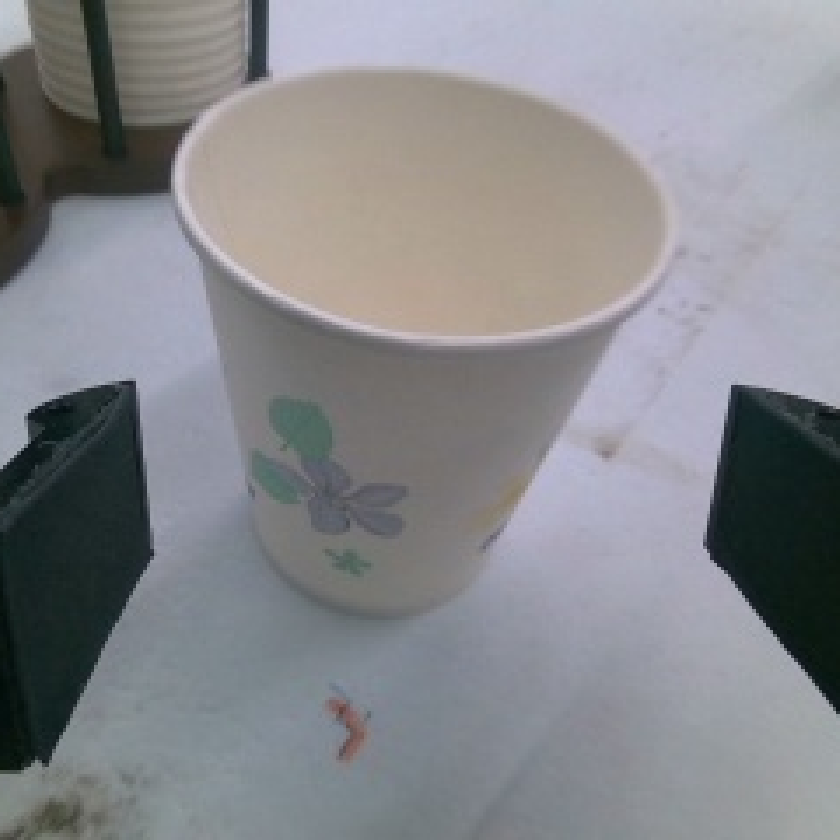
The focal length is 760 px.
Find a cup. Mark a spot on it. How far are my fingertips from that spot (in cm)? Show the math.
Where the fingertips would meet: at (425, 470), depth: about 11.4 cm
Cup: at (414, 421), depth: about 9.9 cm
Forward = object depth - fingertip depth = 9.9 - 11.4 = -1.5 cm
Right of the fingertips: about -0.3 cm
Down from the fingertips: about -0.7 cm
Distance = sqrt(forward^2 + right^2 + down^2) = sqrt((-1.5)^2 + (-0.3)^2 + (-0.7)^2) = 1.7 cm
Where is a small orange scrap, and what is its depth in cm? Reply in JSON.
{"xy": [351, 726], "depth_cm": 13.6}
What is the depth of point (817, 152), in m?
0.304
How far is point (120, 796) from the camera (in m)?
0.125
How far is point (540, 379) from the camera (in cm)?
9.7
